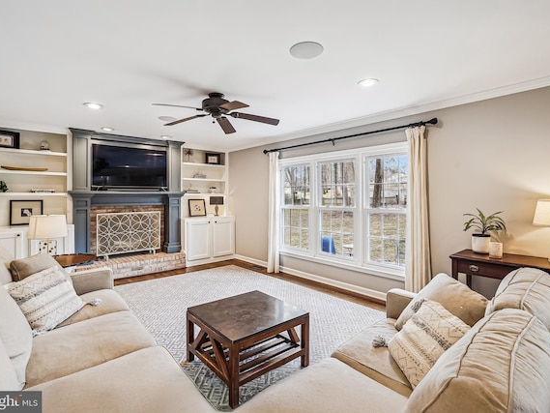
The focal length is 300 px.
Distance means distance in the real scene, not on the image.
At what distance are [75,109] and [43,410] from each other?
11.7ft

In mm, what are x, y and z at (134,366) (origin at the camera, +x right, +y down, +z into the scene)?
(-725, 828, 1563)

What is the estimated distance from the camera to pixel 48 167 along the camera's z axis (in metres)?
4.91

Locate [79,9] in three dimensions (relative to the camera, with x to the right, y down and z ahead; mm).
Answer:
(-1117, -1131, 1736)

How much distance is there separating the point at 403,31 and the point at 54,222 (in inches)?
143

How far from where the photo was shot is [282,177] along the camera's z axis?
212 inches

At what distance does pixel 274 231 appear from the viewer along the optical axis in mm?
5308

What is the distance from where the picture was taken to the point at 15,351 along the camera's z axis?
1.48 metres

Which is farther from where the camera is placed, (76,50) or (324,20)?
(76,50)

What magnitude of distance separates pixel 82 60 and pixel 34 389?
2258 millimetres

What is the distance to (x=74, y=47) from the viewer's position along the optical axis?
219 cm

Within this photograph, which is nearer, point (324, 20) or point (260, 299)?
point (324, 20)

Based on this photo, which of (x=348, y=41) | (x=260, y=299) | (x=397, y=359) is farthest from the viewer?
(x=260, y=299)

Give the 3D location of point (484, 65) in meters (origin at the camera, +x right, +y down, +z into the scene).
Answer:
(1.71, -1.15, 2.36)

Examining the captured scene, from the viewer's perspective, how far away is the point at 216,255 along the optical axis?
617 cm

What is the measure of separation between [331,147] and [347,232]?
131 centimetres

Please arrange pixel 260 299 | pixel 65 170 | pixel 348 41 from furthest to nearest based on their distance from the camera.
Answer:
pixel 65 170, pixel 260 299, pixel 348 41

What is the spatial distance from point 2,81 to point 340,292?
175 inches

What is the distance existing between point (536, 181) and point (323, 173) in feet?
8.73

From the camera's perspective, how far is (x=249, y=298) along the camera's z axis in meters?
2.64

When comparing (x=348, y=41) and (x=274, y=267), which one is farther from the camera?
(x=274, y=267)

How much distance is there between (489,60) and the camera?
2.27 m

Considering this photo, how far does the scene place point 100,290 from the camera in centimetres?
282
